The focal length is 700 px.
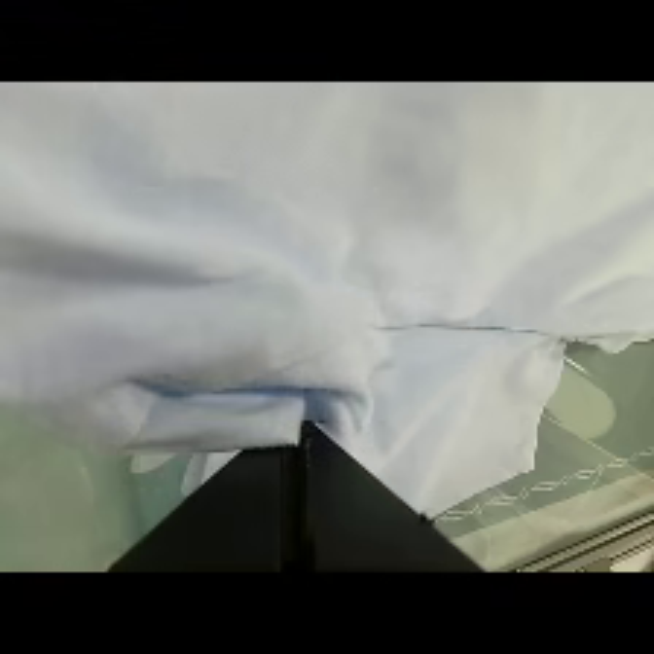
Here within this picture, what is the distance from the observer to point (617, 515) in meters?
0.45

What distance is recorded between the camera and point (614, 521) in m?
0.45

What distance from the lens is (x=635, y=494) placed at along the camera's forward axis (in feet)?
1.44

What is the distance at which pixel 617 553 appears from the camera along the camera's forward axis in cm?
48.2
